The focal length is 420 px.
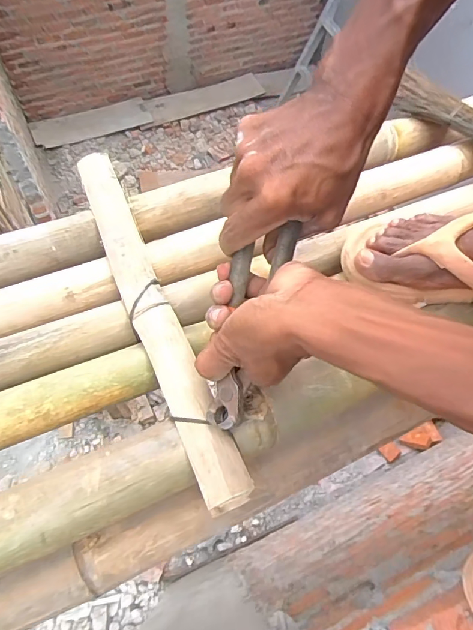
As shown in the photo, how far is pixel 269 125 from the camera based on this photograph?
0.30 metres

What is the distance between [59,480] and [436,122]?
0.64 meters

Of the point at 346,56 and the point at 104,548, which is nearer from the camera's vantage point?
the point at 346,56

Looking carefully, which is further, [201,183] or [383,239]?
[201,183]

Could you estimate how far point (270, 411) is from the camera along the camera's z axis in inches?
14.61

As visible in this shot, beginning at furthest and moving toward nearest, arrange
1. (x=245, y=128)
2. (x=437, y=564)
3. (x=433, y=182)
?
(x=433, y=182) > (x=437, y=564) > (x=245, y=128)

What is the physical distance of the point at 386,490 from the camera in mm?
1388

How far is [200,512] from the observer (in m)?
0.43

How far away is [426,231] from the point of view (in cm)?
45.3

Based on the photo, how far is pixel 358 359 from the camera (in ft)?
0.87

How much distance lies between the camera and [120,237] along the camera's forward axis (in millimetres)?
455

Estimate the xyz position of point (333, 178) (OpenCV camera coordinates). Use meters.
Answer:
(0.066, -0.093, 0.288)

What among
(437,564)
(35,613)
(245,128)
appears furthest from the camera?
(437,564)

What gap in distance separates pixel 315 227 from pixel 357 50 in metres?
0.12

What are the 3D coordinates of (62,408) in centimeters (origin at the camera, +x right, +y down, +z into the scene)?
(-15.5, 8.3, 37.8)

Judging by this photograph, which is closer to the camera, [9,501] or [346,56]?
[346,56]

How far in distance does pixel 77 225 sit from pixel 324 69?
0.31 m

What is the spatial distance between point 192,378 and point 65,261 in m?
0.22

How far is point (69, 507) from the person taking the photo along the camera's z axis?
1.072ft

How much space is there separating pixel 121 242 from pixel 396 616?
469 millimetres

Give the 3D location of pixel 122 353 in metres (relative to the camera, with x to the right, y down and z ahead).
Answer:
(-0.109, 0.037, 0.407)

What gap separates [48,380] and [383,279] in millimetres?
341

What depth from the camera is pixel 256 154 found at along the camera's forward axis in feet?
0.95
